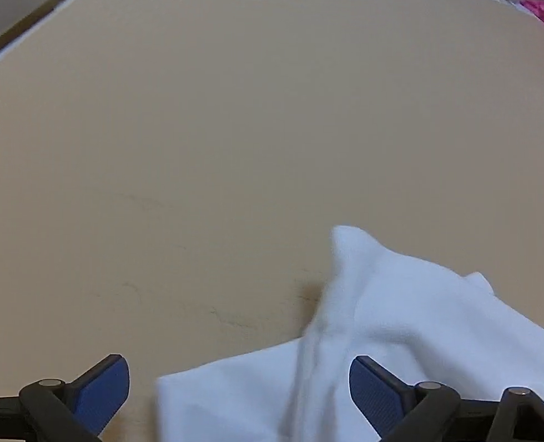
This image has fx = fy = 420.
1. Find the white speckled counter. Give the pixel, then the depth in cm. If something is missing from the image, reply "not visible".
not visible
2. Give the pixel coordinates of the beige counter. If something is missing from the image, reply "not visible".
x=197, y=141
